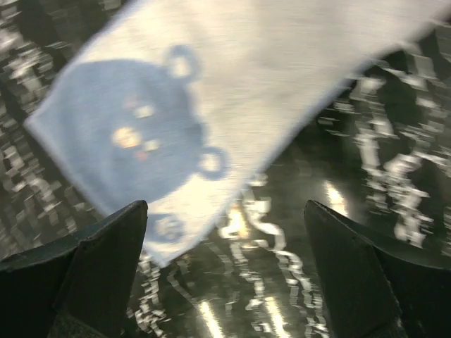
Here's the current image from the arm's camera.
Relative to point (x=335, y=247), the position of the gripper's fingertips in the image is higher.
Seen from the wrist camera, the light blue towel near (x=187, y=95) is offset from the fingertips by 3.9 centimeters left.
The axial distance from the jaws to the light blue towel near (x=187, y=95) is 15.4 centimeters.
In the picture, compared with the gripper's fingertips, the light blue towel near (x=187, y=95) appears higher.
